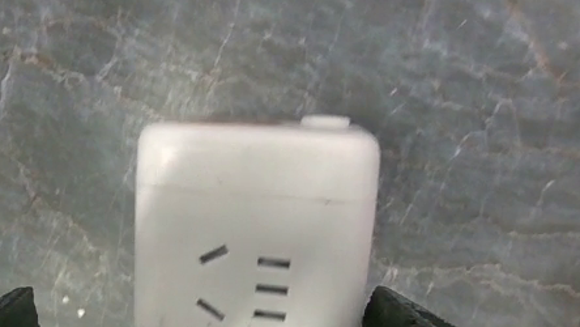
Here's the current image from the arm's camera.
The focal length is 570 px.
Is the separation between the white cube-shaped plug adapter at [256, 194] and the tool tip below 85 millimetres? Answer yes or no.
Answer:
yes
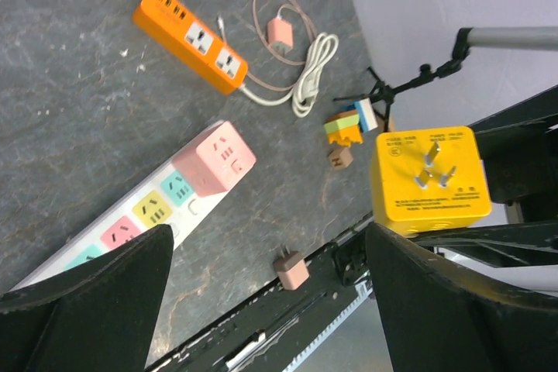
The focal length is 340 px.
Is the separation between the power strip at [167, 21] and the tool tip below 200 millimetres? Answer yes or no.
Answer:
no
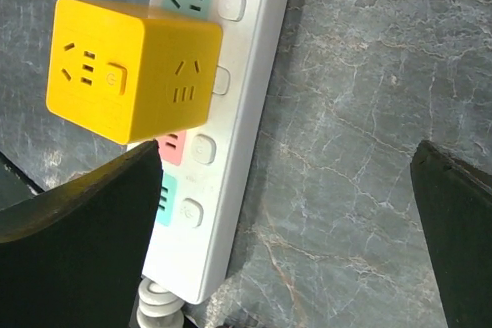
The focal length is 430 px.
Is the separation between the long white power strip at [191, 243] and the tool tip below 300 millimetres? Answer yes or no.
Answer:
yes
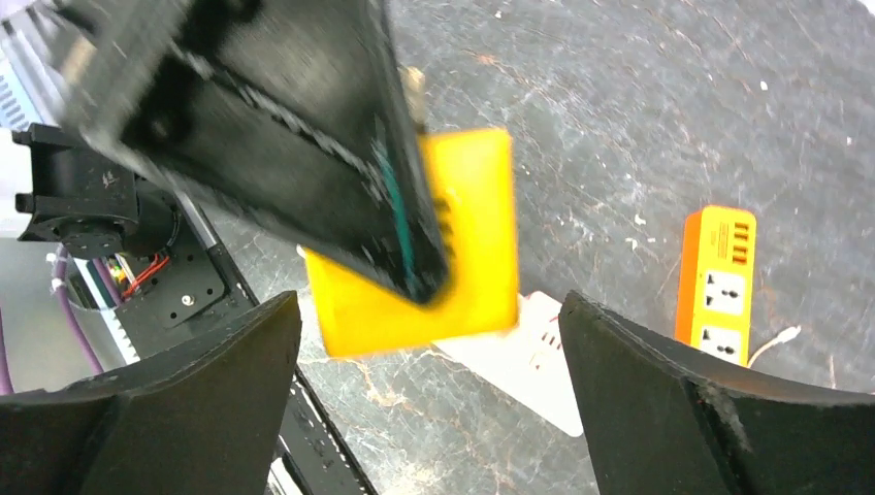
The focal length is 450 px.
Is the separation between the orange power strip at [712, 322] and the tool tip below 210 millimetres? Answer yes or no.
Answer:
no
